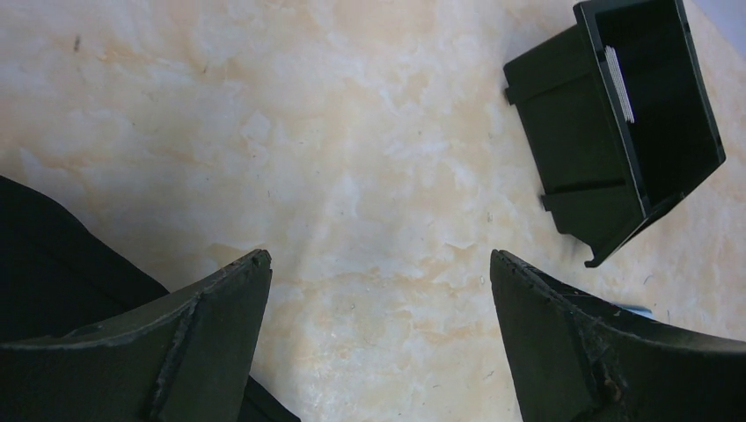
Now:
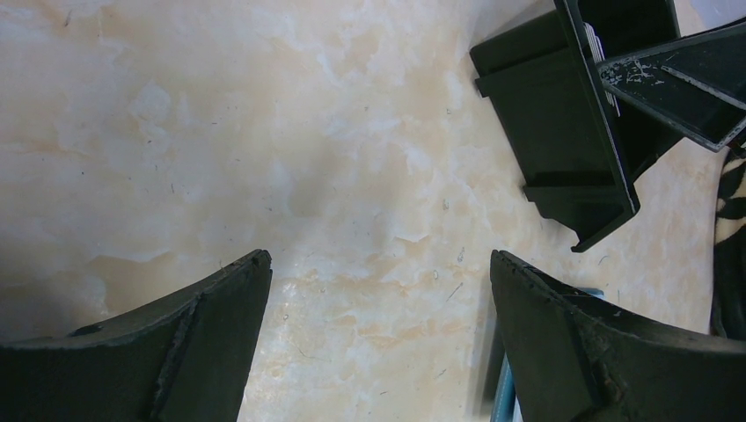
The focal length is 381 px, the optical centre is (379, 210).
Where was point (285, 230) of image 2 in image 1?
[353, 232]
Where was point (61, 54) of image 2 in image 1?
[199, 92]
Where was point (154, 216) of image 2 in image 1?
[254, 214]
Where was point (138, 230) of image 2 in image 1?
[243, 225]
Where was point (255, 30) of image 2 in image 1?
[333, 72]
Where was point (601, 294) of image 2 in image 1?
[646, 311]
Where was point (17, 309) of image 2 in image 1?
[158, 280]
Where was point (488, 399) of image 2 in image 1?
hidden
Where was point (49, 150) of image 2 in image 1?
[187, 161]
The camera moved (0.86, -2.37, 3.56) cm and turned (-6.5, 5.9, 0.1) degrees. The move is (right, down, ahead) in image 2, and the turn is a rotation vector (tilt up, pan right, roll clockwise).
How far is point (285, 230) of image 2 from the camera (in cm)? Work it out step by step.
Match in image 1: (353, 232)
Lens distortion: small
Corrected for the turn = (353, 232) rotated by (6.5, -5.9, -0.1) degrees = (313, 189)
Parallax in y = 189 − 230 = -41 px
Pixels from centre = 189 − 210 = -21 px
Depth = (focal length × move down − pixels from centre × move ahead) / parallax = (381 × (-2.37) − (-21) × 3.56) / (-41) = (-902.97 − (-74.76)) / (-41) = -828.21 / (-41) = 20.2 cm
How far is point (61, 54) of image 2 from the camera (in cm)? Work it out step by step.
Match in image 1: (199, 92)
Lens distortion: small
Corrected for the turn = (199, 92) rotated by (6.5, -5.9, -0.1) degrees = (138, 34)
Parallax in x = 138 − 61 = 77 px
Pixels from centre = 138 − 379 = -241 px
Depth = (focal length × move right − pixels from centre × move ahead) / parallax = (381 × 0.86 − (-241) × 3.56) / 77 = (327.66 − (-857.96)) / 77 = 1185.62 / 77 = 15.4 cm
